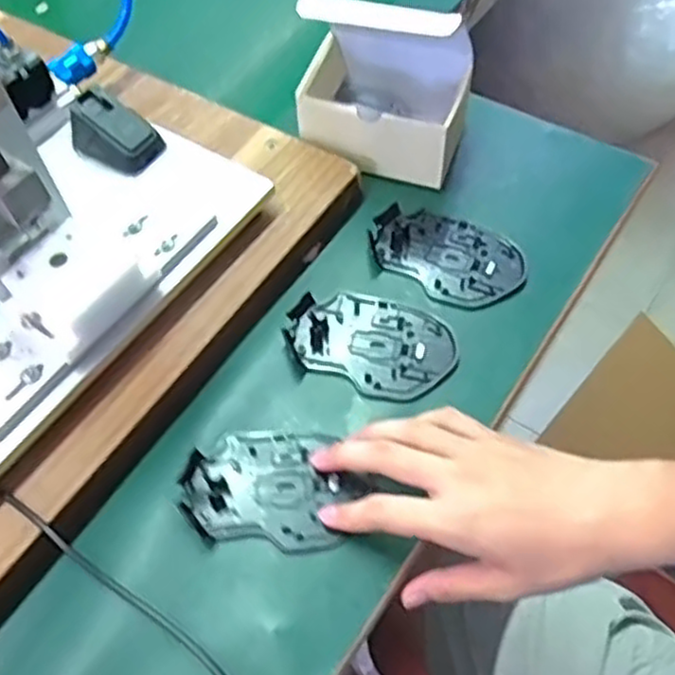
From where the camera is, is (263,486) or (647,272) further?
(647,272)

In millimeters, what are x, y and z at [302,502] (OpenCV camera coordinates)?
(-22, 102, 457)

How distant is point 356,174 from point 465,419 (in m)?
0.226

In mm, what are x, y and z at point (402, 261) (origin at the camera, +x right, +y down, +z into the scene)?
(49, -57, 553)

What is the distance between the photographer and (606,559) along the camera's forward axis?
1.253 feet

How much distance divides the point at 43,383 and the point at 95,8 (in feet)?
2.077

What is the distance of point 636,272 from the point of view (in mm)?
1431

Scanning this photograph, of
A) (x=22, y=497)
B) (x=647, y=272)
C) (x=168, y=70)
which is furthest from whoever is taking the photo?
(x=647, y=272)

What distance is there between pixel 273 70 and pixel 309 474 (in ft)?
3.123

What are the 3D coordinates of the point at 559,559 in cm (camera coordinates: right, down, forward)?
(11.6, 11.6, 38.7)

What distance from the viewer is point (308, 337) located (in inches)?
20.30

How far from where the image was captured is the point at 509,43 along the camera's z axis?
1308 mm

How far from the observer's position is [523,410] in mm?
1264

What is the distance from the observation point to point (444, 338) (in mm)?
515

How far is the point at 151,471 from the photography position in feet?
1.519

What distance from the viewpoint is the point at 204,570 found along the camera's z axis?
439 mm

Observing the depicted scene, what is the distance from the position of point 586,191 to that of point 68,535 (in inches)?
18.63

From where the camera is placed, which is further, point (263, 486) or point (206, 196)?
point (206, 196)

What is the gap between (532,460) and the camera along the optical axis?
0.411 m

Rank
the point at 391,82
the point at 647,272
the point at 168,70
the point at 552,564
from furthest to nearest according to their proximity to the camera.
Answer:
1. the point at 647,272
2. the point at 168,70
3. the point at 391,82
4. the point at 552,564

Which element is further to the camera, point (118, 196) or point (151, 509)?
point (118, 196)

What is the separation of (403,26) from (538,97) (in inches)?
37.68

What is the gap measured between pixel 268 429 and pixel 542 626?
0.863 feet
